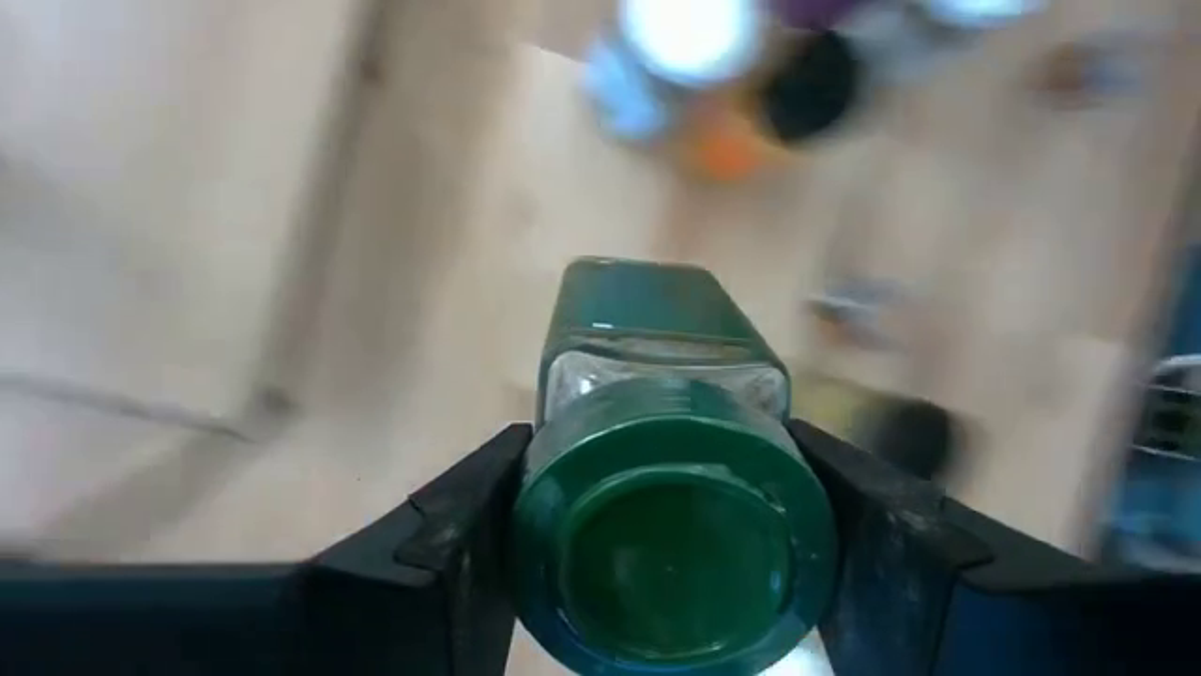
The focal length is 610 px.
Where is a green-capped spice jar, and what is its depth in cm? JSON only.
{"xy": [668, 477], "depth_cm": 7.4}
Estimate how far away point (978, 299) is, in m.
0.39
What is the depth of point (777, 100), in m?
0.25
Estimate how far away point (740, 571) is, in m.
0.08
